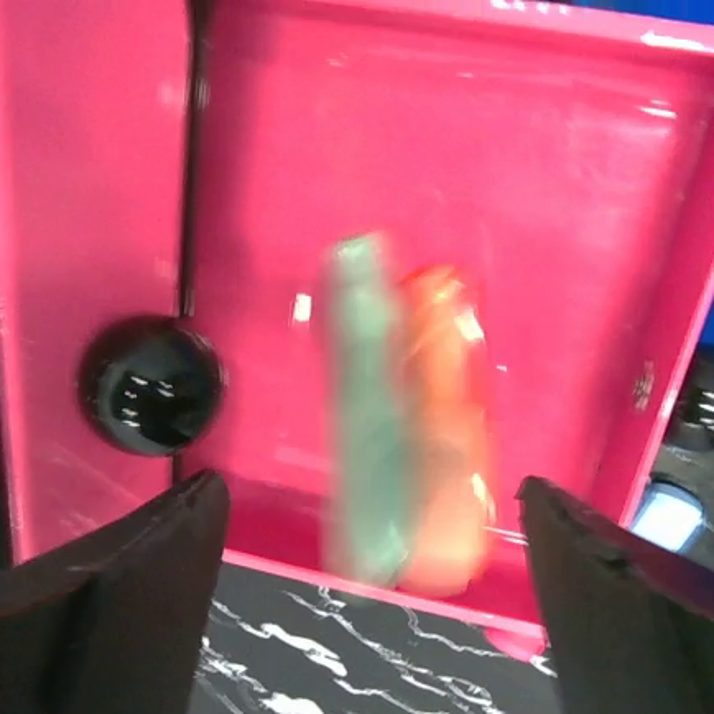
Suppose a robot drags the knob @ (153, 377) a little to the right. Relative to the image, is that away from the centre or toward the centre?
toward the centre
To push the knob @ (153, 377) off the farther of the photo's left and right edges, which side of it do I poke, left or right?
left
Does `assert z(the orange highlighter @ (453, 509)) >= z(the knob @ (153, 377))` pass, with z the distance along the camera's optical axis?
yes
With focus locked on the knob @ (153, 377), does the orange highlighter @ (453, 509) sit in front of the focus or behind the focus?
behind the focus
